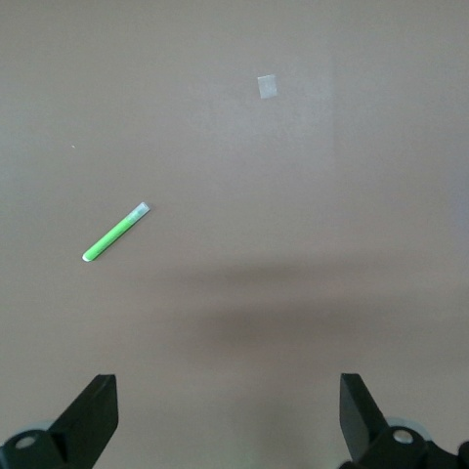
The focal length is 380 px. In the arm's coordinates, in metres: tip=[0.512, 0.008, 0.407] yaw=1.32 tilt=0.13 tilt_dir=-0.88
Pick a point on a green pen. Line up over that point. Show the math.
Green pen: at (143, 209)
Spot straight below the gripper: (267, 227)
Offset right in the picture ≈ -0.187 m
Offset up in the picture ≈ 0.029 m
Picture right, in the arm's axes = (cos(yaw), sin(yaw)) = (cos(1.32), sin(1.32)) = (0.248, 0.969)
Picture up, in the arm's axes = (-sin(yaw), cos(yaw)) = (-0.969, 0.248)
Move = offset right × picture right + offset up × picture up = -0.187 × (0.248, 0.969) + 0.029 × (-0.969, 0.248) = (-0.074, -0.174) m
New position = tip + move = (0.512, 0.008) + (-0.074, -0.174) = (0.438, -0.166) m
Distance to move = √((-0.074)² + (-0.174)²) = 0.189 m
Lined up to begin with (within 0.02 m)? 0.189 ≥ 0.02, so no
